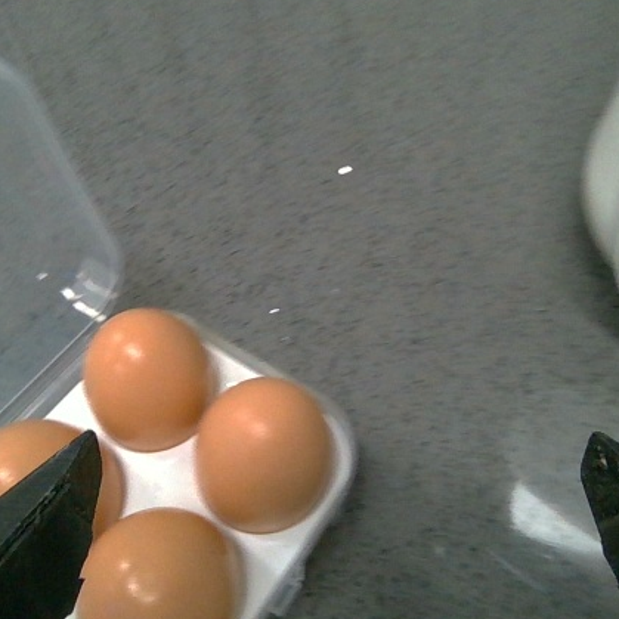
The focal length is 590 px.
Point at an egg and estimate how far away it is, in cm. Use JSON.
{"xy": [145, 375], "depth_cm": 17.4}
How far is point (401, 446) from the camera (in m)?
0.212
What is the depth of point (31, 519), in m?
0.078
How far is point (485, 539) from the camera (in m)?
0.191
